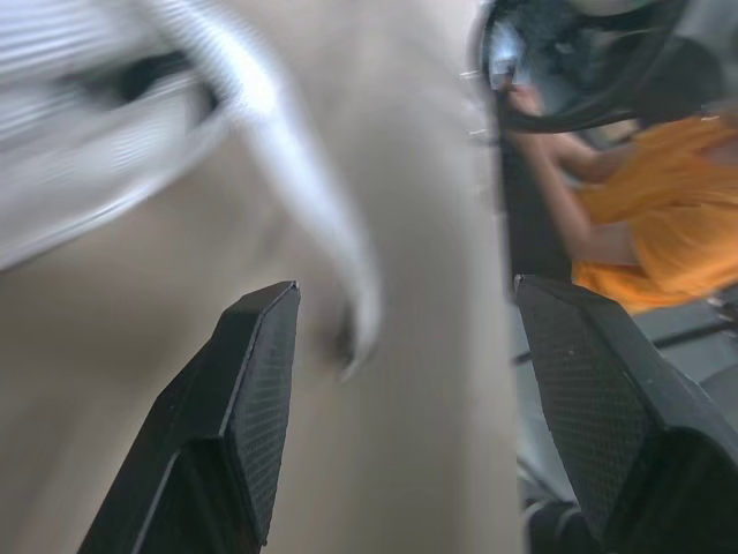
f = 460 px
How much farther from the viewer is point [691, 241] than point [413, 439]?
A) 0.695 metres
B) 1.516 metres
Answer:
A) 0.695 metres
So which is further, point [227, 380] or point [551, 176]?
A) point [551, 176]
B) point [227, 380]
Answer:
A) point [551, 176]
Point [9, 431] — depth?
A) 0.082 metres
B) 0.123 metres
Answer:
A) 0.082 metres
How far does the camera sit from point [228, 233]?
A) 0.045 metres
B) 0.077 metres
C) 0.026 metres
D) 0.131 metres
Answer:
D) 0.131 metres
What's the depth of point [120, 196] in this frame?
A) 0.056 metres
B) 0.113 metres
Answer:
B) 0.113 metres
